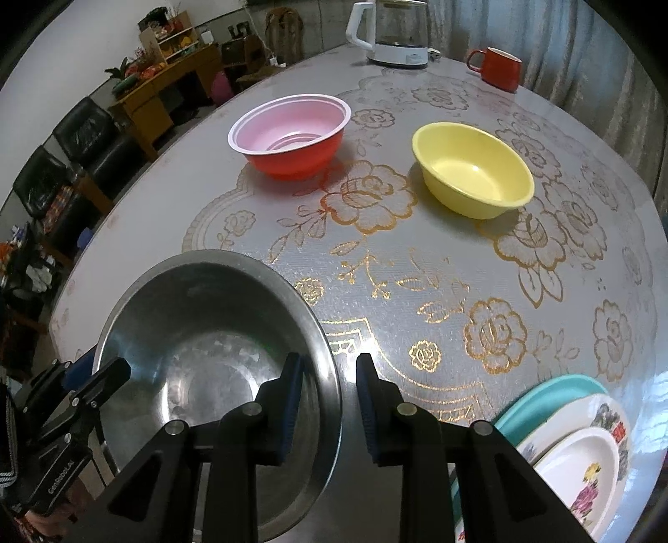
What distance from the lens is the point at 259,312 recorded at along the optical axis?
0.151m

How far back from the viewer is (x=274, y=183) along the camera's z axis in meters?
0.239

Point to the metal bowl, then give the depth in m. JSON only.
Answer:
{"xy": [217, 376], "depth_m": 0.162}

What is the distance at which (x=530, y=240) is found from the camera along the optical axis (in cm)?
18.4

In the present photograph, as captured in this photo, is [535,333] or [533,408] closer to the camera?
[533,408]

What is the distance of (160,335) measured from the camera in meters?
0.157

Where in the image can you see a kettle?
(395,35)

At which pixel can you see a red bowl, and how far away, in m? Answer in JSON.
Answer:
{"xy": [292, 138], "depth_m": 0.254}

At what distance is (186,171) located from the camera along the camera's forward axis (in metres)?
0.277

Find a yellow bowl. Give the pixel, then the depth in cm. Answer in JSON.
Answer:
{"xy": [474, 176], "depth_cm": 21.2}

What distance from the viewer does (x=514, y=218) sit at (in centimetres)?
19.5

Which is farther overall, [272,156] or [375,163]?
[375,163]

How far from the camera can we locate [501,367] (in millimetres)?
149

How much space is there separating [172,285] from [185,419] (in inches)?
3.78

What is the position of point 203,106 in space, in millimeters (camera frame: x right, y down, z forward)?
(-1394, -2043, 2024)

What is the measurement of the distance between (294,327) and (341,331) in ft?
0.187

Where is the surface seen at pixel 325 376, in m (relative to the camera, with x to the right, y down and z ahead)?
(-0.002, 0.037, 0.109)

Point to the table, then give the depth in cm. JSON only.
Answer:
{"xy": [417, 272], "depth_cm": 18.5}

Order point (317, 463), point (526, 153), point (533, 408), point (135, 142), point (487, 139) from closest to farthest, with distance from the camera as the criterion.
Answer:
point (317, 463) → point (533, 408) → point (487, 139) → point (526, 153) → point (135, 142)

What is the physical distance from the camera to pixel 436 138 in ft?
0.660

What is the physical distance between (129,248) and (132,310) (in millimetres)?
156

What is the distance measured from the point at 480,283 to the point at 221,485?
0.201 m

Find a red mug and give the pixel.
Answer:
(499, 69)
